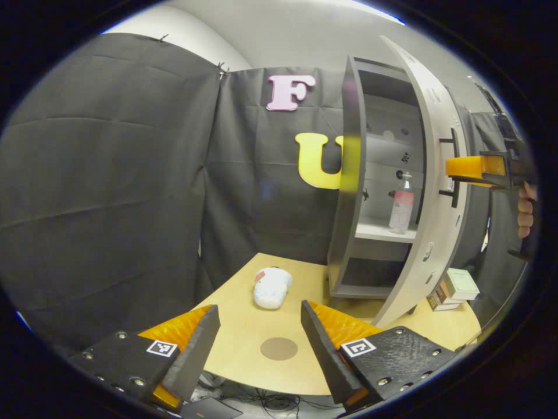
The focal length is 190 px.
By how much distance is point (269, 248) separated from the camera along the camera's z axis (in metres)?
1.03

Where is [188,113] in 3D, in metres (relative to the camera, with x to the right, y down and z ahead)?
(-0.491, -0.618, 0.821)

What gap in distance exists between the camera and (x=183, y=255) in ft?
3.00

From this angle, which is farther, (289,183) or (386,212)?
(289,183)

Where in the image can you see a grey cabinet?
[351,192]

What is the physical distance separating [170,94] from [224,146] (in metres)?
0.49

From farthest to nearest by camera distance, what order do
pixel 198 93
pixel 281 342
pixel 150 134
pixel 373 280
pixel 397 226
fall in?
1. pixel 198 93
2. pixel 150 134
3. pixel 373 280
4. pixel 397 226
5. pixel 281 342

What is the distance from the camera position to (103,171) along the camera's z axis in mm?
479

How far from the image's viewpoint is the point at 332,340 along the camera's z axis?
82 mm

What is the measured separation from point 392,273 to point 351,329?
0.67 metres

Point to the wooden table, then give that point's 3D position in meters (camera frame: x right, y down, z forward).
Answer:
[243,343], at (-0.085, 0.420, 0.379)

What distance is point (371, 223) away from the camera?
0.60 metres

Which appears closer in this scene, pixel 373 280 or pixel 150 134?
pixel 373 280

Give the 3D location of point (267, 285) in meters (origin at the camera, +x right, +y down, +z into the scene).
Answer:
(-0.036, 0.292, 0.581)

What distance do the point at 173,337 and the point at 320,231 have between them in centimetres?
92.0

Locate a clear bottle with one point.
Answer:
(401,205)

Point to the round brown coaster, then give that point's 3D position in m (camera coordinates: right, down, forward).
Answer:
(278, 348), at (0.013, 0.430, 0.375)

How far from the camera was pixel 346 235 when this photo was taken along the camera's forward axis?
48.8 cm

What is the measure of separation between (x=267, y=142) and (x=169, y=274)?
0.98 meters

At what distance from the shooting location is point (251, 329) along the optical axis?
0.45 metres

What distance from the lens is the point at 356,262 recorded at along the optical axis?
70.0cm
